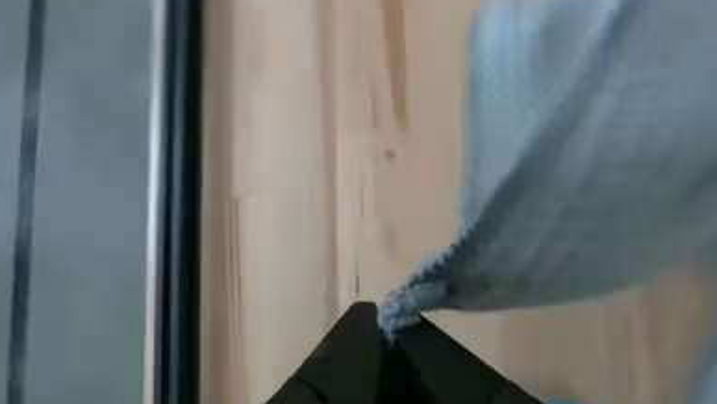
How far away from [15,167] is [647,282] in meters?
1.976

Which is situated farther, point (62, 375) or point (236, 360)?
point (62, 375)

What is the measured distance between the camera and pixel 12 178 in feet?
6.017

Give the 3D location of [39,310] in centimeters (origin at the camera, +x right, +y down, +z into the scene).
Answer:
(-93.4, 31.8, 170.2)

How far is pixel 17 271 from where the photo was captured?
175.9 cm

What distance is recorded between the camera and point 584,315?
0.283 metres

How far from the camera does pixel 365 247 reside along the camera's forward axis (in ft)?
1.096

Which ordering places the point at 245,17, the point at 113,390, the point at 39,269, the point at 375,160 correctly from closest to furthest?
the point at 375,160 → the point at 245,17 → the point at 113,390 → the point at 39,269

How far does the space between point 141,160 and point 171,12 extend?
1.297 metres

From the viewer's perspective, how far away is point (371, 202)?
0.337m

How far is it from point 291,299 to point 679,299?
0.651ft

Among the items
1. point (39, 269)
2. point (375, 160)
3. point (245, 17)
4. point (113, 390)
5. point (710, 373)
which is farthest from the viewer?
point (39, 269)

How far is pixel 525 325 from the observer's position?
29.3 cm

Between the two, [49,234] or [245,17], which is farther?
[49,234]

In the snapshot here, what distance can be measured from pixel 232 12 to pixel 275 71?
2.31 inches

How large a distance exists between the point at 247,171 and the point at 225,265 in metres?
0.061

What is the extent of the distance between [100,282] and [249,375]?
56.08 inches

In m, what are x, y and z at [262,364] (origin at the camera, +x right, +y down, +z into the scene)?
(-0.057, 0.096, 0.349)

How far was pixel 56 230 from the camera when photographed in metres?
1.718

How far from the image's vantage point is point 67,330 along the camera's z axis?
1.641 metres

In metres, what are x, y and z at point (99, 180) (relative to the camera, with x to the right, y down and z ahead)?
(-0.736, -0.060, 1.674)

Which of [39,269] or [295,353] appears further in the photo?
[39,269]

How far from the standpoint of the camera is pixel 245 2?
1.302 feet
